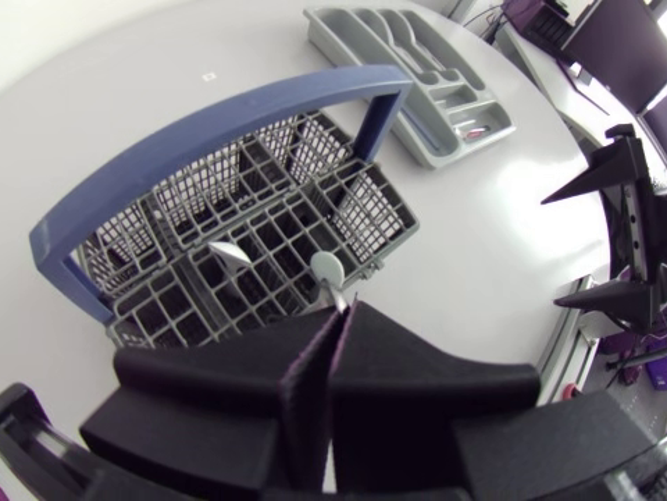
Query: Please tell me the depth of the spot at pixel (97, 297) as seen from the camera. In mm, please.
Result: ~142mm
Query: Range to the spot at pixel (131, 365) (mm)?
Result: ~41mm
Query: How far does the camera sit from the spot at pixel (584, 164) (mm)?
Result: ~618mm
